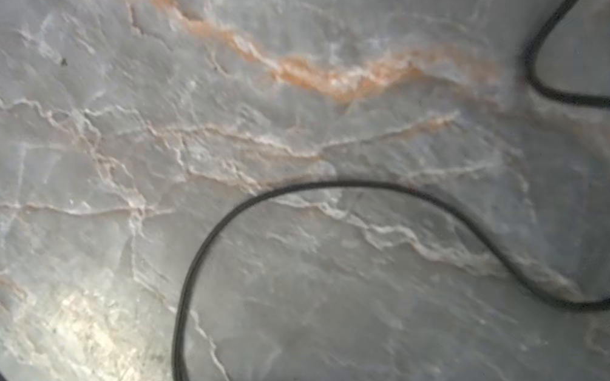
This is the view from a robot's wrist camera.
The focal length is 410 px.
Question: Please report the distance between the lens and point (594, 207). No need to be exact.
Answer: 11 cm

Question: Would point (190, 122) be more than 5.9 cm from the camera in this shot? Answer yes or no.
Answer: yes

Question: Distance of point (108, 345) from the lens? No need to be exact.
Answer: 10 cm

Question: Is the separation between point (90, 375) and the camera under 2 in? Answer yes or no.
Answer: no

